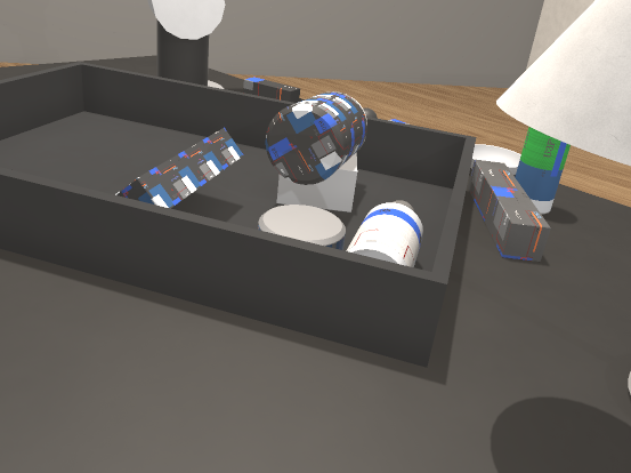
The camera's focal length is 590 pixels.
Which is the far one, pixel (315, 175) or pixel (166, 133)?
Pixel (166, 133)

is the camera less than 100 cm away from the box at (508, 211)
Yes

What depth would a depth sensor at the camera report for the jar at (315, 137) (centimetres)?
About 60.2 cm

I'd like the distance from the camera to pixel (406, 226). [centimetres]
About 53.5 cm

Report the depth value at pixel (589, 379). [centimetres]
About 46.2 cm

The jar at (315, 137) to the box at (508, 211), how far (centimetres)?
About 22.5 cm

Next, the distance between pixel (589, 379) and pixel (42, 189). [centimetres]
About 46.8 cm

